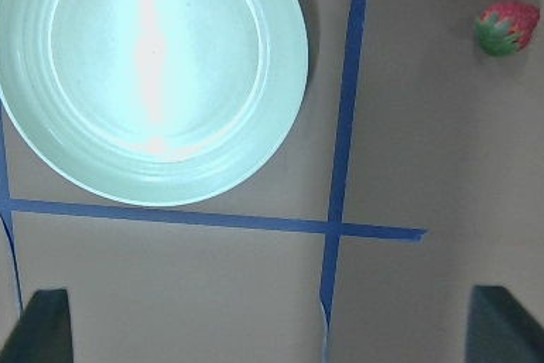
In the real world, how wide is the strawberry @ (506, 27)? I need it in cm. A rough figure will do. The strawberry @ (506, 27): about 3 cm.
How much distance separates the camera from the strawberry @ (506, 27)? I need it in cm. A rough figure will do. Estimated at 37 cm.
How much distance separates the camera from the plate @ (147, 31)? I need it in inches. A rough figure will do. 16 in from the camera.
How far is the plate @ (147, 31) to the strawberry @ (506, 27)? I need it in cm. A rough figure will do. I get 21 cm.
